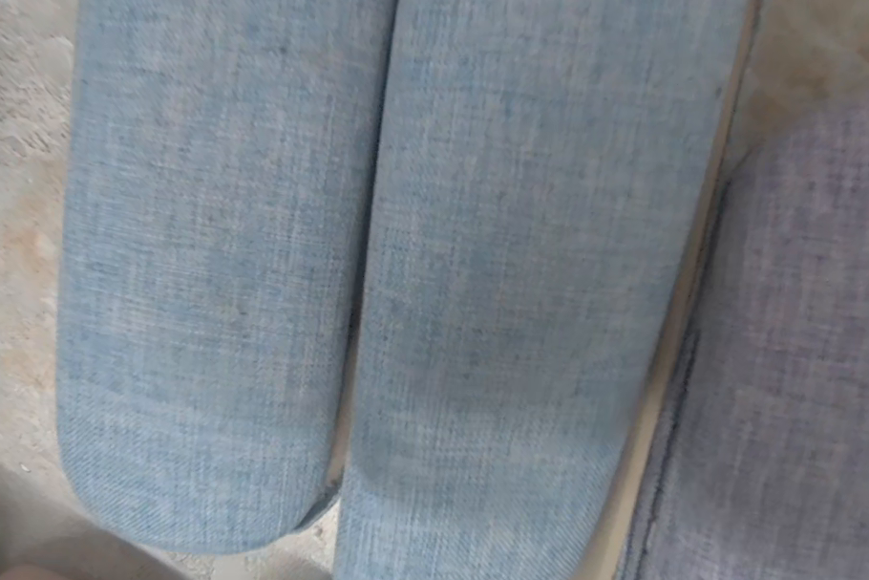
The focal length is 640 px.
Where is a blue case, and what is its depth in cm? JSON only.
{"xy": [235, 118], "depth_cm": 11.8}
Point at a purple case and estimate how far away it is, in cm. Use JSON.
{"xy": [859, 417], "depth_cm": 10.8}
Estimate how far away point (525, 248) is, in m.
0.111
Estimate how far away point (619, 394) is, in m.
0.121
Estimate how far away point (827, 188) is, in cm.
10.7
